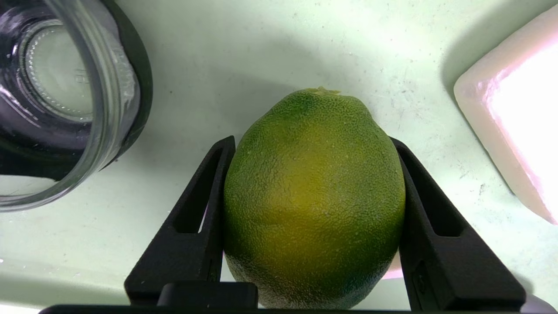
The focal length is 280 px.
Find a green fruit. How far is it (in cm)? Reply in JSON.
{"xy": [314, 183], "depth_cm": 8.0}
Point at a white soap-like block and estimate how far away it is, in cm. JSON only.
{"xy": [506, 88], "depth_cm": 10.5}
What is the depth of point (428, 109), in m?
0.131
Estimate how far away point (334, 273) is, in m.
0.081
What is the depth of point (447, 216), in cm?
8.7
